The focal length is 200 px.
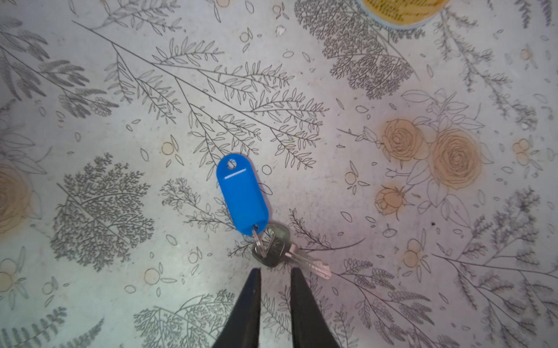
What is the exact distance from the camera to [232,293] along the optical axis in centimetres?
11.9

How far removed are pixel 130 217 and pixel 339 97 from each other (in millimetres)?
149

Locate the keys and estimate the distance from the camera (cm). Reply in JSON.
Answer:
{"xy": [243, 196], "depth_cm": 11.9}

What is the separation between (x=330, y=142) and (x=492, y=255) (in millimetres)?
134

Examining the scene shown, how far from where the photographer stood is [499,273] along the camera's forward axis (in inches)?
5.26

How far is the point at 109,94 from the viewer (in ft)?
0.390

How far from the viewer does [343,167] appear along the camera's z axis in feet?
0.421

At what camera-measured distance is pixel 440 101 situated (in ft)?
0.447

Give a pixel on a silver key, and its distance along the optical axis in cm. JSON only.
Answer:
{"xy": [304, 262], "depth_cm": 12.3}

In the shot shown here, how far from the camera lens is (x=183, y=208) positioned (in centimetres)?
11.9

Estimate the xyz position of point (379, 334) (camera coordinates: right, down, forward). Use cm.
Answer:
(6.7, 9.9, 12.5)

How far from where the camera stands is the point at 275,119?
0.126 metres

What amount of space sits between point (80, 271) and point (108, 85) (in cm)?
10.5

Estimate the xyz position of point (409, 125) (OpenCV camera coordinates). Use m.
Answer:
(0.091, -0.028, 0.133)

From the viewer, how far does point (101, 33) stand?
120mm

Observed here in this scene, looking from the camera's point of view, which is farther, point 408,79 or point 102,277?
point 408,79

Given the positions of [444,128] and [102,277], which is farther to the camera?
[444,128]

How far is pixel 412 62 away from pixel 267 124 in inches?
4.32
